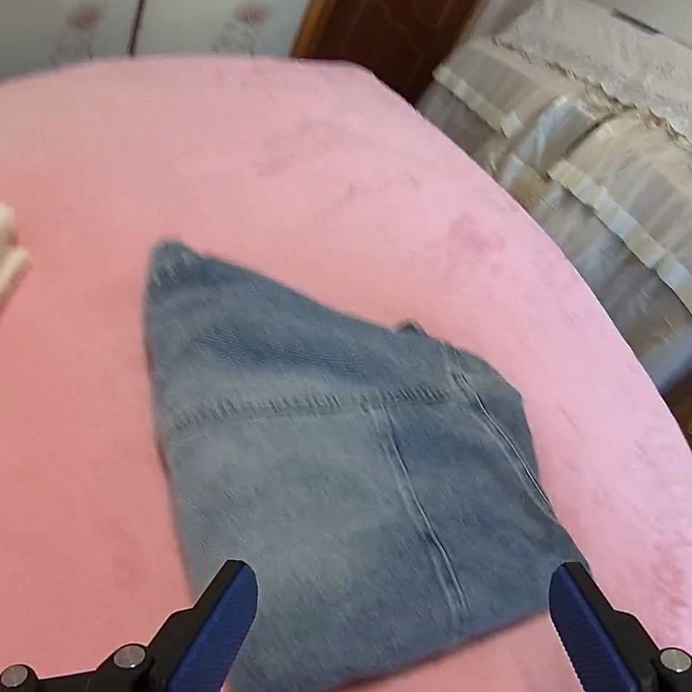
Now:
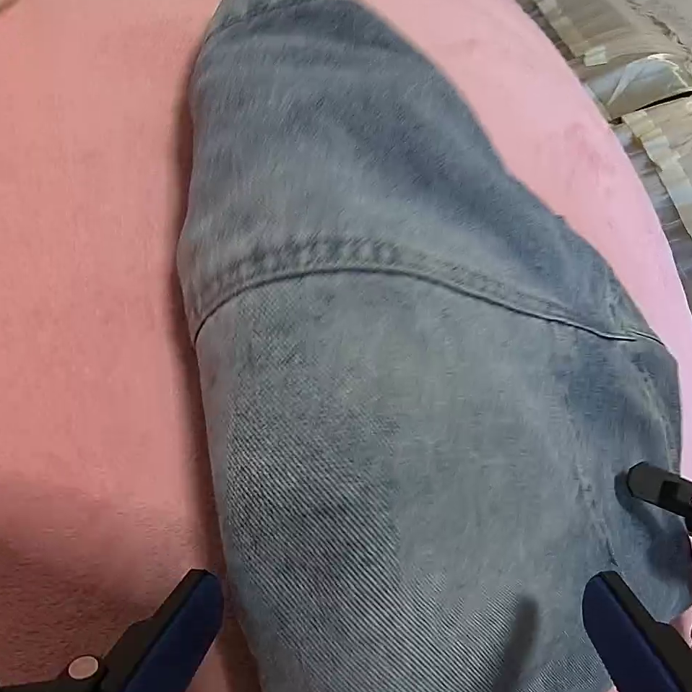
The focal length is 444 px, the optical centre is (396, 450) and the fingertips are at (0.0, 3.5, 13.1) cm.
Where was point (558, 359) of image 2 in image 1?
[379, 428]
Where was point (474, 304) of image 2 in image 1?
[292, 419]
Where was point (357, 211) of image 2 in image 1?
[216, 392]
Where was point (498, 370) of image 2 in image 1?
[315, 449]
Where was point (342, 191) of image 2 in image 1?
[209, 383]
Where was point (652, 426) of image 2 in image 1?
[490, 449]
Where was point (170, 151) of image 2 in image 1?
[145, 368]
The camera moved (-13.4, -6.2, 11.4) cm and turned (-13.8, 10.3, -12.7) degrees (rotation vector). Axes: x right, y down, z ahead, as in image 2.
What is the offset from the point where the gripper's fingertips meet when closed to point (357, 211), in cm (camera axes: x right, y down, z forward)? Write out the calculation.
Match in image 1: (216, 392)
Lens distortion: too large to triangulate
Depth by eye: about 11.5 cm
Right of the camera: about -1.1 cm
Down from the camera: about -6.9 cm
From the fingertips = (right, down, depth) - fingertips = (-1.1, -6.9, 11.5) - (0.0, 3.5, 13.1) = (-1.1, -10.4, -1.6) cm
Is that point where the fingertips would close? no
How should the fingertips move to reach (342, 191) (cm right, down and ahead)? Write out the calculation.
Match in image 1: (209, 383)
Lens distortion: too large to triangulate
Depth by eye: about 11.4 cm
Right of the camera: about -1.6 cm
Down from the camera: about -7.6 cm
From the fingertips = (right, down, depth) - fingertips = (-1.6, -7.6, 11.4) - (0.0, 3.5, 13.1) = (-1.6, -11.1, -1.7) cm
Is that point where the fingertips would close? no
